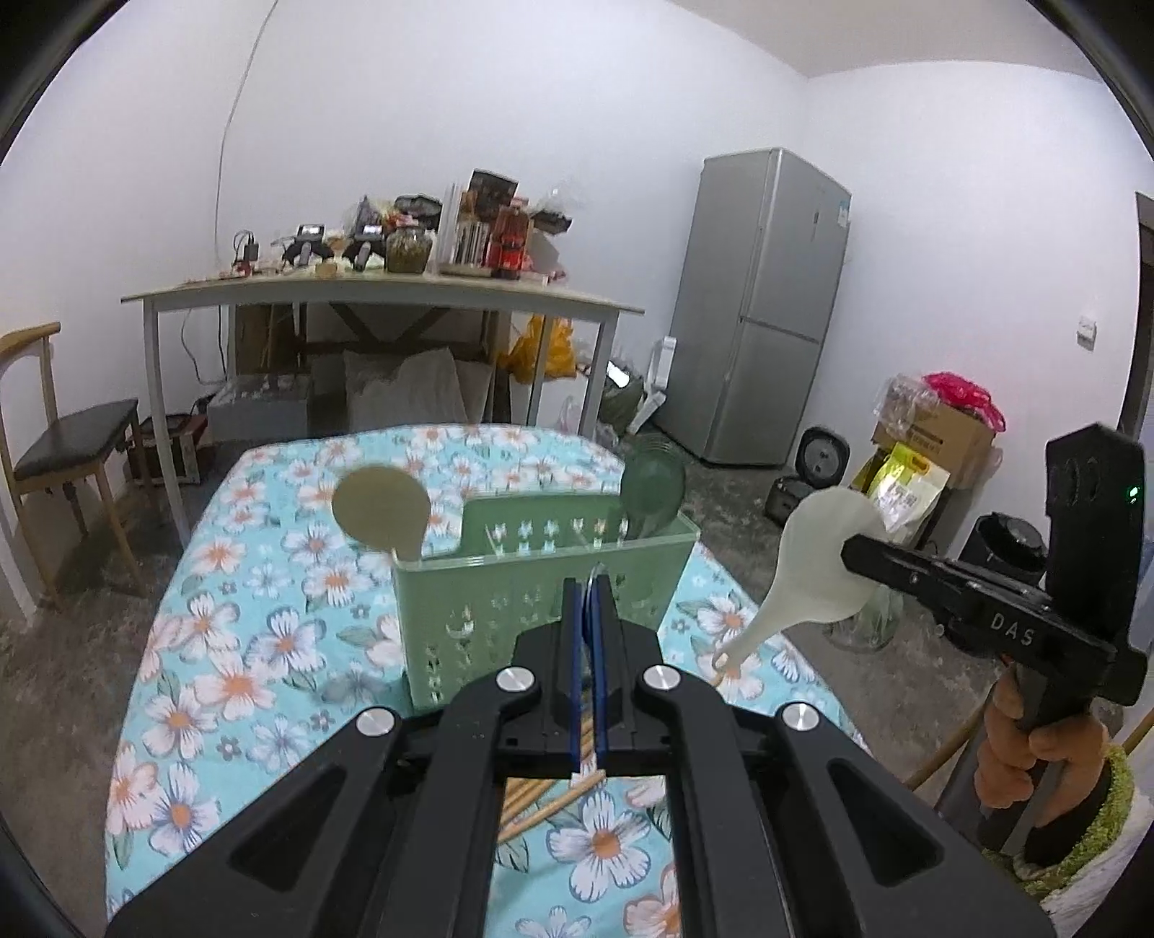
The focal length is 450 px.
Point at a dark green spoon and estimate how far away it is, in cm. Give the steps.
Pixel: (653, 487)
Edge pixels: (620, 487), (686, 487)
Span in pixels = 686 - 620 = 66 px
Actual span ≈ 4.5 cm
Distance from the camera = focal length · actual span / span in pixels = 450 · 4.5 / 66 = 30.7 cm
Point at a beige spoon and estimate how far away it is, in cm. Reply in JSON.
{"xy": [381, 506], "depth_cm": 22.8}
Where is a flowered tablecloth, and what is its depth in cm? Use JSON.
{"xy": [239, 636], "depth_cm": 26.1}
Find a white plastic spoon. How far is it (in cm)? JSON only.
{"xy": [818, 563], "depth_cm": 19.9}
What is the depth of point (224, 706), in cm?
20.4
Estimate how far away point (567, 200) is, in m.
1.627
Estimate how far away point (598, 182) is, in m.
1.860
